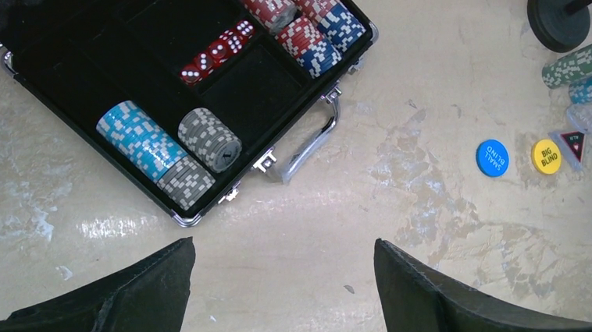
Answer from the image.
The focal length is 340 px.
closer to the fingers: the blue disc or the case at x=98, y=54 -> The case — that one's closer.
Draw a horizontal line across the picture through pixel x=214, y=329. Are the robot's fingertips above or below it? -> In the picture, the robot's fingertips are above pixel x=214, y=329.
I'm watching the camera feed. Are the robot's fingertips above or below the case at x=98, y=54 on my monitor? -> The robot's fingertips appear below the case at x=98, y=54 in the photo.
